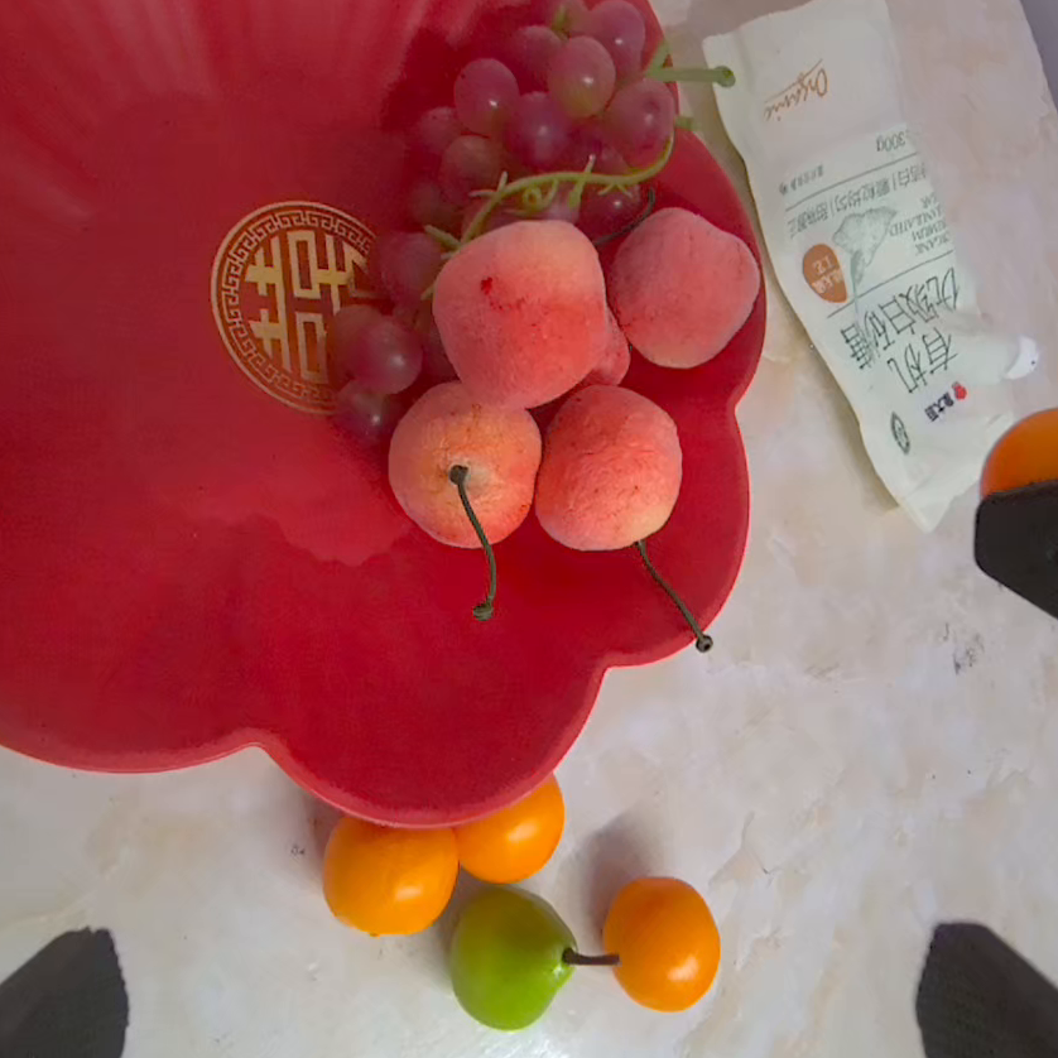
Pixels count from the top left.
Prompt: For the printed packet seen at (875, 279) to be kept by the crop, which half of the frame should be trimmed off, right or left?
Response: left

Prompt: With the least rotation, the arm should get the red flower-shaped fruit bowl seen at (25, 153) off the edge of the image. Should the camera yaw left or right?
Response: right

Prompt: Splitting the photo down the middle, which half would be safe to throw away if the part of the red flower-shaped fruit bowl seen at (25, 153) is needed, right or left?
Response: right

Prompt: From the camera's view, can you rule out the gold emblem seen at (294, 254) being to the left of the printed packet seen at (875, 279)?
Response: no

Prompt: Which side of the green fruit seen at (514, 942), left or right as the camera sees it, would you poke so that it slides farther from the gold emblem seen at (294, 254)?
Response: left

